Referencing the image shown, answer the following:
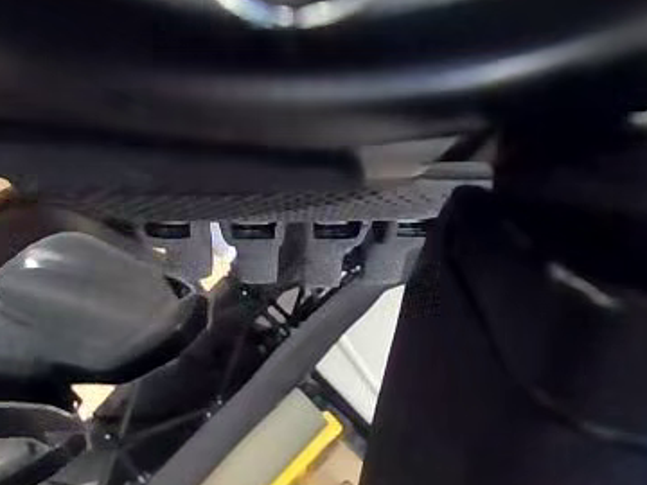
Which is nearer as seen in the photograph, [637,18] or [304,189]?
[637,18]

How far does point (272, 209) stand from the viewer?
0.250ft

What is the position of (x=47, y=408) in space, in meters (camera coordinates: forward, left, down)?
(0.416, 0.228, 0.136)

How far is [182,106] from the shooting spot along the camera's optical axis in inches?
1.94

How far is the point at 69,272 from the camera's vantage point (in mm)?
348

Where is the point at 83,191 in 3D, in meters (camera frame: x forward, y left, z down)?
(0.065, 0.029, -0.006)

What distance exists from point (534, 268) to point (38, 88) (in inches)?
1.78

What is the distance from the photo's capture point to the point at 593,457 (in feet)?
0.134

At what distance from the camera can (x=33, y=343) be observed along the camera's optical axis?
14.43 inches

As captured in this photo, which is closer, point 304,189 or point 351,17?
point 351,17

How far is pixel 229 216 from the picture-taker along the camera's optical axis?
0.081 metres

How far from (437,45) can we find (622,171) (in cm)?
2.0

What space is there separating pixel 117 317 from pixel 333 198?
0.402m

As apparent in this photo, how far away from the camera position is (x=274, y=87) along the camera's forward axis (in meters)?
0.048

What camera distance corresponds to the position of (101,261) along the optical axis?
37.0 cm

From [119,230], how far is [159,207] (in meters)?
0.322

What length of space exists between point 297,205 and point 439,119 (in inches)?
1.13

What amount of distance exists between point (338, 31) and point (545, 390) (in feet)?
0.109

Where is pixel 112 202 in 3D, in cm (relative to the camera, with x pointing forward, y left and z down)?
(7.0, 2.8, -0.5)

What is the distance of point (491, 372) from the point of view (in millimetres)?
46
